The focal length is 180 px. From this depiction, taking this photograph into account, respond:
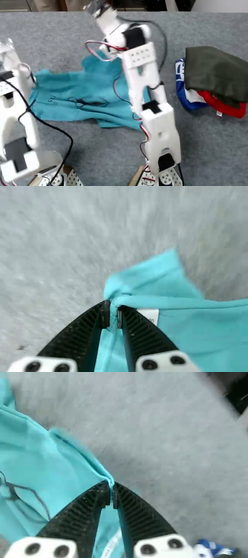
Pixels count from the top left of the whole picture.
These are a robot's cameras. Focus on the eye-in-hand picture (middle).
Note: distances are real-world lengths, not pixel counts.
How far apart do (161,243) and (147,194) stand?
0.186 feet

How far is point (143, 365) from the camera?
0.234ft

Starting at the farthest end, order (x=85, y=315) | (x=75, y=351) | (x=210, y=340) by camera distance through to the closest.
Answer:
(x=210, y=340) > (x=85, y=315) > (x=75, y=351)

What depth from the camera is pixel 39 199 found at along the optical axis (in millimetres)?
207

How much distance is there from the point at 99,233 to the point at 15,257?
0.099 metres

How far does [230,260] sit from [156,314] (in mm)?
100

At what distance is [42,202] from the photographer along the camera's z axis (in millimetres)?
205

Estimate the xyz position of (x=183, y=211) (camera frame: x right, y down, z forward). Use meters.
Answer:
(0.070, -0.071, 0.195)

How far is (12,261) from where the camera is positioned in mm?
200

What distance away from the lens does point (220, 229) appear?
0.192 meters

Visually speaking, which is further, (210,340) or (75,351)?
(210,340)

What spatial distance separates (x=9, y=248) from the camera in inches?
7.99

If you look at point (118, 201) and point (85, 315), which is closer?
point (85, 315)

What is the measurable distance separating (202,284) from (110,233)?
0.114 meters

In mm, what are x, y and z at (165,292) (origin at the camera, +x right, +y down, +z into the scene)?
(48, 16, 183)

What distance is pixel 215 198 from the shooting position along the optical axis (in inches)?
7.62

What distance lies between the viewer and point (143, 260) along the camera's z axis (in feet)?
0.635
